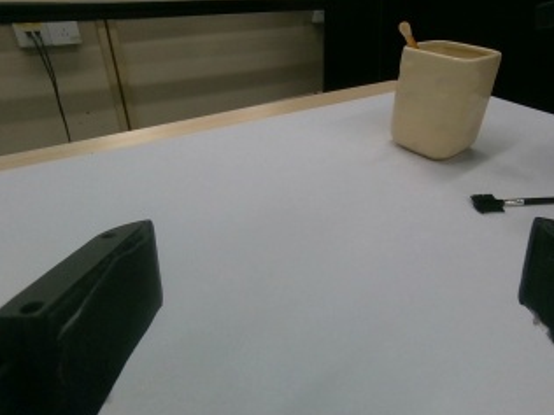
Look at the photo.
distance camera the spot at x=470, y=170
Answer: Approx. 15.5 inches
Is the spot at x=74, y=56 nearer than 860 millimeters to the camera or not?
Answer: No
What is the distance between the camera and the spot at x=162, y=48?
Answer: Approx. 57.3 inches
